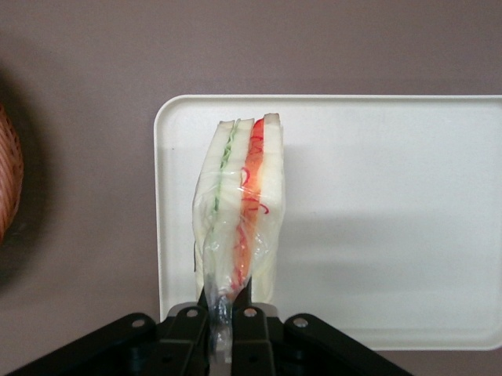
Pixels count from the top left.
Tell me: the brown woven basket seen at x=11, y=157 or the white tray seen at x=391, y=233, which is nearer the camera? the brown woven basket
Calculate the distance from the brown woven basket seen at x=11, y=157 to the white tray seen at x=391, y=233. 36.8 cm
